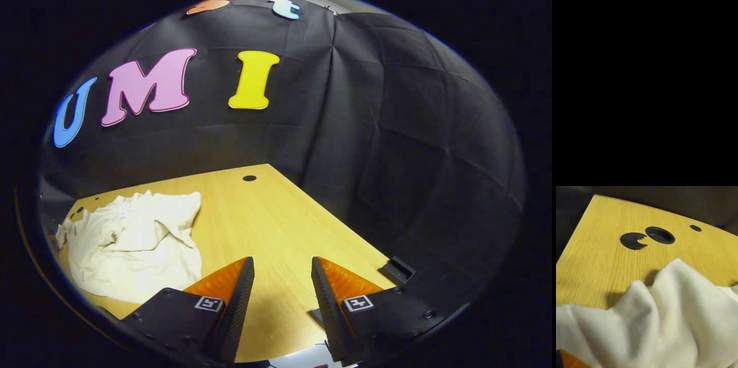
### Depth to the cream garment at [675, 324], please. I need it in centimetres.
19.3 centimeters

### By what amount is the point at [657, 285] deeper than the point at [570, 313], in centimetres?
6.5 centimeters

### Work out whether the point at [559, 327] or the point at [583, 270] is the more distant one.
the point at [583, 270]

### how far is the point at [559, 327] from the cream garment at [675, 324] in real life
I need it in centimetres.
11.2 centimeters

